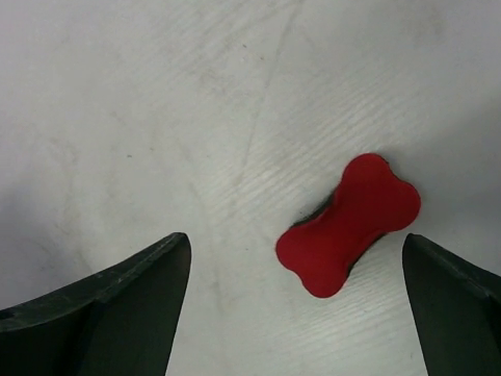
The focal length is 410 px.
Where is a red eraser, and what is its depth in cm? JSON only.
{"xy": [371, 204], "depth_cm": 18.7}
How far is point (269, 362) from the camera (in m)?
0.234
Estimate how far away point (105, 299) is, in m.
0.087
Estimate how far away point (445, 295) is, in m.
0.106
